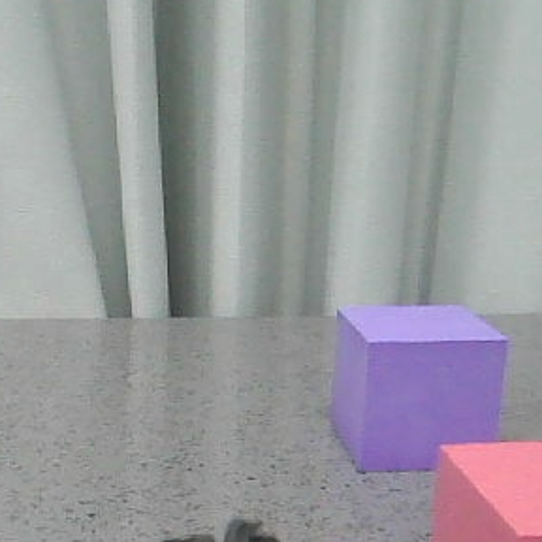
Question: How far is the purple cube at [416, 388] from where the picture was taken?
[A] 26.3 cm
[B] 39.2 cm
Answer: B

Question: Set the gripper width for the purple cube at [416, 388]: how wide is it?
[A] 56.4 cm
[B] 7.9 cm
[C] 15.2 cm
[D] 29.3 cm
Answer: B

